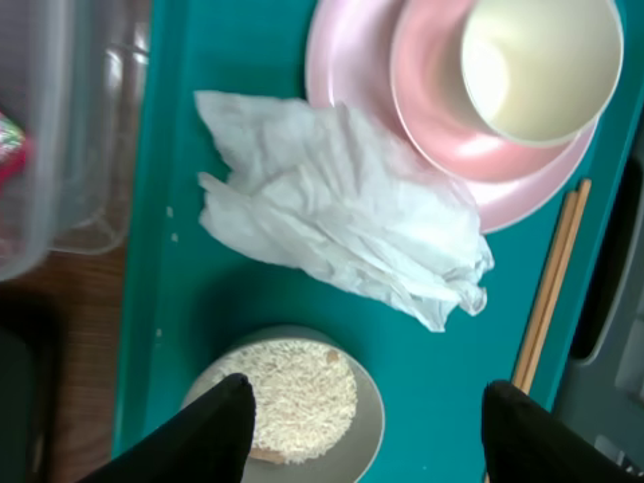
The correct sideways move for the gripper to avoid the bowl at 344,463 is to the right.
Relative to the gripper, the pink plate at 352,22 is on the left.
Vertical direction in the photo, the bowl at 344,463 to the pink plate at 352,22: up.
